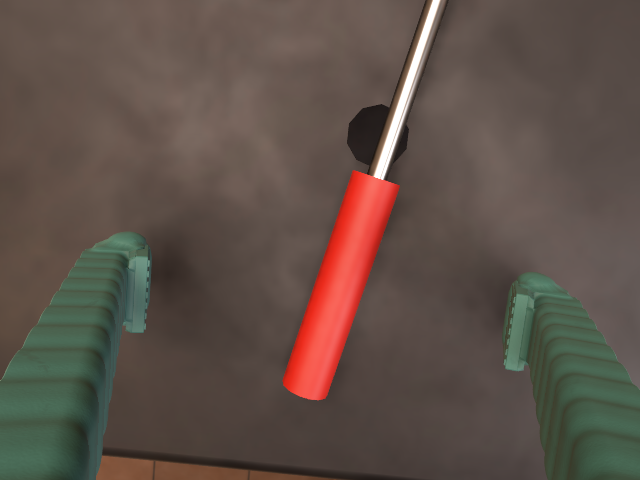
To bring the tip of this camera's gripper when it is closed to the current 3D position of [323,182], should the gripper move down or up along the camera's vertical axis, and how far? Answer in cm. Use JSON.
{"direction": "up", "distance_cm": 6.3}

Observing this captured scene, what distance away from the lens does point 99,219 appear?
1.066ft

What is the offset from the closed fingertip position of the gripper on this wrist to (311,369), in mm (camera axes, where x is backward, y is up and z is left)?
(-6, -43, 9)

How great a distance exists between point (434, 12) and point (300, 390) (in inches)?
8.58

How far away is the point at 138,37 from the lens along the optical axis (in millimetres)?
310

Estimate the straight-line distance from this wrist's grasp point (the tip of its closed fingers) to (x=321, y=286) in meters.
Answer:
0.007

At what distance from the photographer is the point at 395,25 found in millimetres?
307

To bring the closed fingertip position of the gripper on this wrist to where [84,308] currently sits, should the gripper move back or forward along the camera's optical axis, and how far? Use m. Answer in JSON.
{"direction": "back", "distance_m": 0.125}

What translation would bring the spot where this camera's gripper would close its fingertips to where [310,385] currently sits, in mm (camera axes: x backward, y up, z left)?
(-7, -53, 10)

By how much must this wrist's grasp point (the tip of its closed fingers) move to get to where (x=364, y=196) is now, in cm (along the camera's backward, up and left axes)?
(0.7, 5.3, -1.9)

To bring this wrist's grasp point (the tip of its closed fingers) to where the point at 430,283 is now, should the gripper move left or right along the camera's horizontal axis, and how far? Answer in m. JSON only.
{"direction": "right", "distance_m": 0.062}

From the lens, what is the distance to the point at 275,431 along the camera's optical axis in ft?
1.122

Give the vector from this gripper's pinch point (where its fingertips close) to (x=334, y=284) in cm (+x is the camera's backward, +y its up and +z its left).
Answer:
(0.0, 0.5, -0.4)

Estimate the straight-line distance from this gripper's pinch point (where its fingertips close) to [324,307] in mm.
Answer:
8

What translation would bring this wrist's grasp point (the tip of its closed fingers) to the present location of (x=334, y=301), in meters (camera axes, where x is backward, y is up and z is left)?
(0.000, -0.004, -0.004)

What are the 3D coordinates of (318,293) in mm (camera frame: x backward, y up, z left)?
(-307, -30, 1)

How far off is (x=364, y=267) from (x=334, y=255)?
0.059 ft

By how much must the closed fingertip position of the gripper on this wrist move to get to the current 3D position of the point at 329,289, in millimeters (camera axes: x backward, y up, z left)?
(-1, 2, -1)

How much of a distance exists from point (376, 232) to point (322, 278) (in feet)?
0.130

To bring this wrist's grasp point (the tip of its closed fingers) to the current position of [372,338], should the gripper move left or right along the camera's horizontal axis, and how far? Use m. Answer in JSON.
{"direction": "right", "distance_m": 0.028}
